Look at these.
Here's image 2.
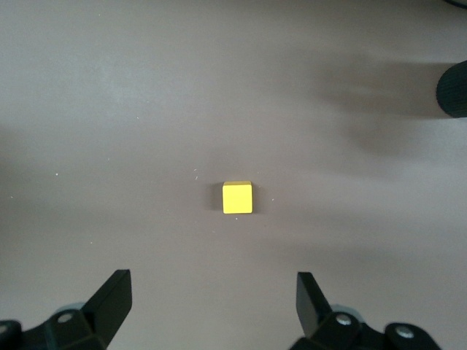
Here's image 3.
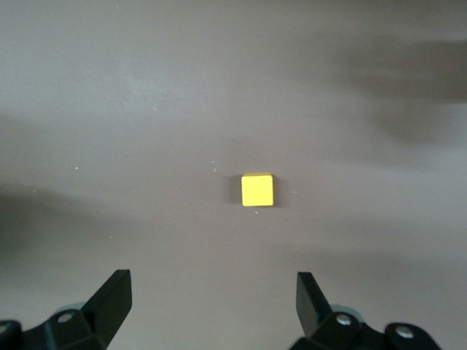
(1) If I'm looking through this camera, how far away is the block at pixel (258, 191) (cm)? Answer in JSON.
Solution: {"estimate_cm": 46.1}
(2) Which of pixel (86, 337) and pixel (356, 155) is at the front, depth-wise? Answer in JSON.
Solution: {"estimate": "pixel (86, 337)"}
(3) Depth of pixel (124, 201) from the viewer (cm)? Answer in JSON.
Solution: {"estimate_cm": 53.6}
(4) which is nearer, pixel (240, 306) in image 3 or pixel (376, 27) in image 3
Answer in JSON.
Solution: {"estimate": "pixel (376, 27) in image 3"}
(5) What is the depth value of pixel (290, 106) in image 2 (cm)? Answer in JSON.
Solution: {"estimate_cm": 51.2}
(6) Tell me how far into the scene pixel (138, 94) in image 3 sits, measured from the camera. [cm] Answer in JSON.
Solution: {"estimate_cm": 51.0}
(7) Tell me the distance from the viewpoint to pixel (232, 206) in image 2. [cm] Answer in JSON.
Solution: {"estimate_cm": 48.8}
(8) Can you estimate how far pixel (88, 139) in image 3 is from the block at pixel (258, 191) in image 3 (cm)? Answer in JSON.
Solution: {"estimate_cm": 33.4}
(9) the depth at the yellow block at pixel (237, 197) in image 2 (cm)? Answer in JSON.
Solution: {"estimate_cm": 48.6}
